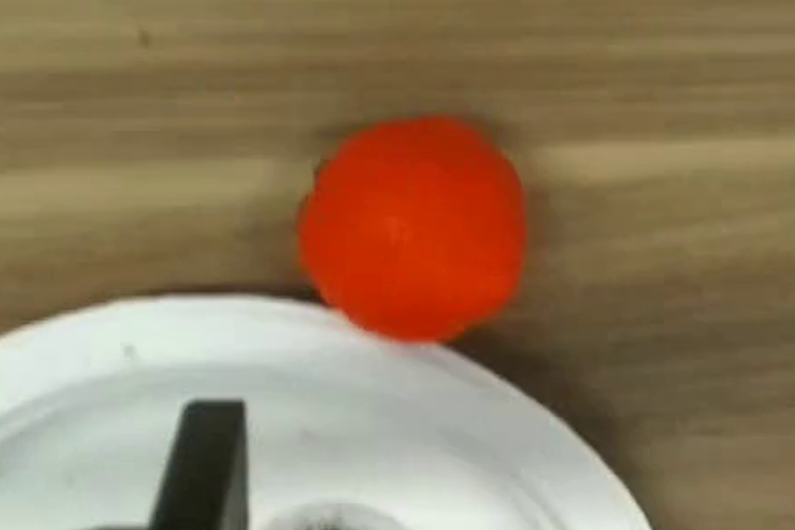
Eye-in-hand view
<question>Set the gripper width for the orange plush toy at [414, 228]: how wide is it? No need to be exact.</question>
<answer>45 millimetres</answer>
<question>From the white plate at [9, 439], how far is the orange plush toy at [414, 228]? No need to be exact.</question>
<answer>118 millimetres</answer>
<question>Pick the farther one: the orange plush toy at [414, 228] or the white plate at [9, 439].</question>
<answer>the white plate</answer>
